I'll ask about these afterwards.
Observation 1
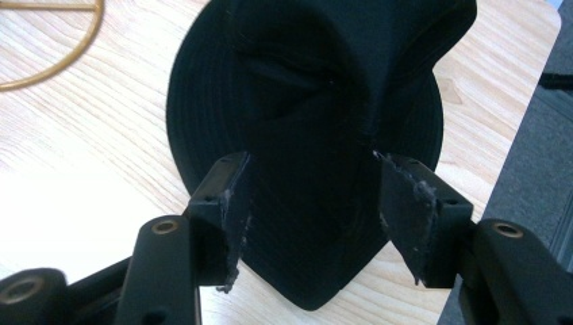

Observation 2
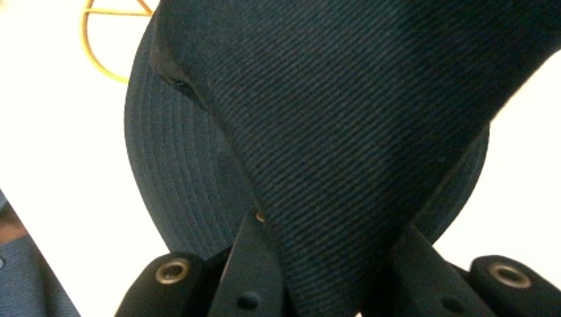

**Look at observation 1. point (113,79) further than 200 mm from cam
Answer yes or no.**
yes

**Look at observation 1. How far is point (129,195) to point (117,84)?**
The real-world distance between point (129,195) and point (117,84) is approximately 97 mm.

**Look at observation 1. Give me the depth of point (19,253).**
In camera coordinates, point (19,253) has a depth of 213 mm.

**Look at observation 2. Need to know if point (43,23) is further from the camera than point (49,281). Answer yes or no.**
yes

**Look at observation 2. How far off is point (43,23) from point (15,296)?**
The vector from point (15,296) to point (43,23) has a length of 298 mm.

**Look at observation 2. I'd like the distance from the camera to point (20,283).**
The range from the camera to point (20,283) is 273 mm.

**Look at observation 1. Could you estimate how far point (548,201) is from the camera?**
The camera sees point (548,201) at a depth of 1041 mm.

